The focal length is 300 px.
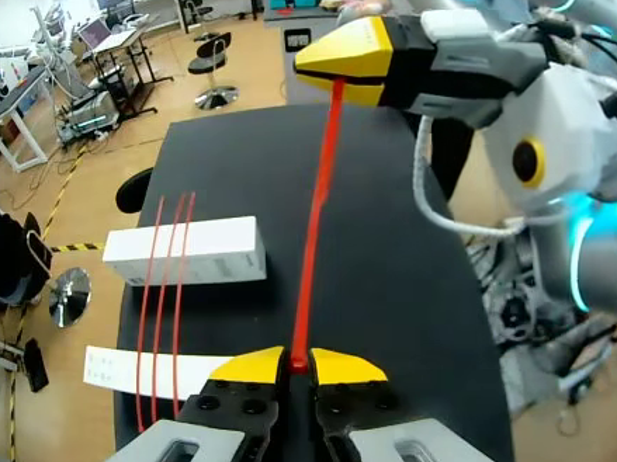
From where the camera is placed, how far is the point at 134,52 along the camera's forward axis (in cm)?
218.3

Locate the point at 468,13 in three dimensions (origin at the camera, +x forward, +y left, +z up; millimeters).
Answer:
(99, -78, 104)

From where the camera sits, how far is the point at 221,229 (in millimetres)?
454

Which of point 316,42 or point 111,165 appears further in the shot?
point 111,165

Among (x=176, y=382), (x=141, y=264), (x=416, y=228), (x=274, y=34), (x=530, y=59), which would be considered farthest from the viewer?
(x=274, y=34)

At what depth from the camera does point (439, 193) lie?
0.63m

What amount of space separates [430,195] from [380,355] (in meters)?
0.37

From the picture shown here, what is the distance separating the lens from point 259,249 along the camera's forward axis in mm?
483

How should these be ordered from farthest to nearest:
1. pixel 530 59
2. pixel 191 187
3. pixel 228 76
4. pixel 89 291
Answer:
pixel 228 76 > pixel 89 291 > pixel 191 187 > pixel 530 59

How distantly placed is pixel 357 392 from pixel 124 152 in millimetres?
2483

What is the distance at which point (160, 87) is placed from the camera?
248.8 centimetres

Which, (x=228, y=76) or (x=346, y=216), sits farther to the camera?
(x=228, y=76)

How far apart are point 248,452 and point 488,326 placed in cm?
54.8

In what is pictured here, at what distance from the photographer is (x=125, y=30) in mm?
1715

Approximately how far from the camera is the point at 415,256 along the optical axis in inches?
21.24

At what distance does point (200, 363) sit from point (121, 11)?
5043 mm

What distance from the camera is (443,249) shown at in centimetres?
54.6

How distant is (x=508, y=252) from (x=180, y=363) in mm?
1267

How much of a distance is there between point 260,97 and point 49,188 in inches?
79.23

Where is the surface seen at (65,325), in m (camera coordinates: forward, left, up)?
(1.199, 1.362, -0.546)

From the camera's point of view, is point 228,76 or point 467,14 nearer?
point 467,14

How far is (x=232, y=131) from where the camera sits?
757mm

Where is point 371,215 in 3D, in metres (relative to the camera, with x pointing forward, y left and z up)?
(0.593, -0.128, 0.031)
